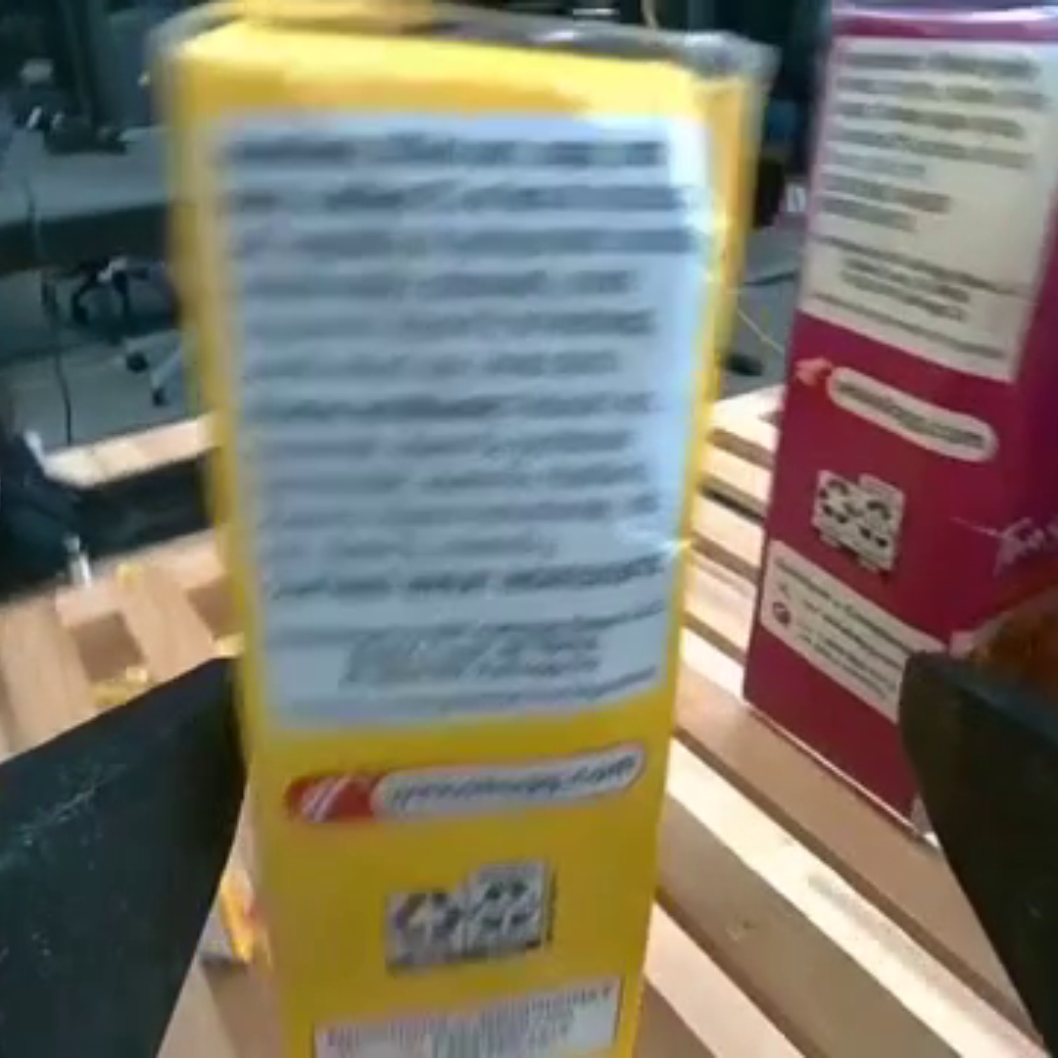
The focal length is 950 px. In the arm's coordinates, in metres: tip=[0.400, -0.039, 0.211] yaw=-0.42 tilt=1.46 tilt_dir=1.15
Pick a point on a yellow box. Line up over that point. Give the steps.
Yellow box: pixel (454, 442)
Spot straight below the gripper: (581, 1012)
Error right in the picture ~ -0.013 m
Error up in the picture ~ -0.018 m, ignoring height (the point only appears above the landing spot because of the viewpoint)
Picture right, in the arm's axes = (cos(yaw), sin(yaw)) = (cos(-0.42), sin(-0.42)) = (0.913, -0.408)
Picture up, in the arm's axes = (-sin(yaw), cos(yaw)) = (0.408, 0.913)
Move = error right * picture right + error up * picture up = -0.013 * (0.913, -0.408) + (-0.018) * (0.408, 0.913) = (-0.019, -0.011) m
Target = tip + move = (0.400, -0.039) + (-0.019, -0.011) = (0.381, -0.050) m
Length of the move = sqrt((-0.019)**2 + (-0.011)**2) = 0.022 m
Lined up before the move (within 0.02 m)? 0.022 >= 0.02, so no
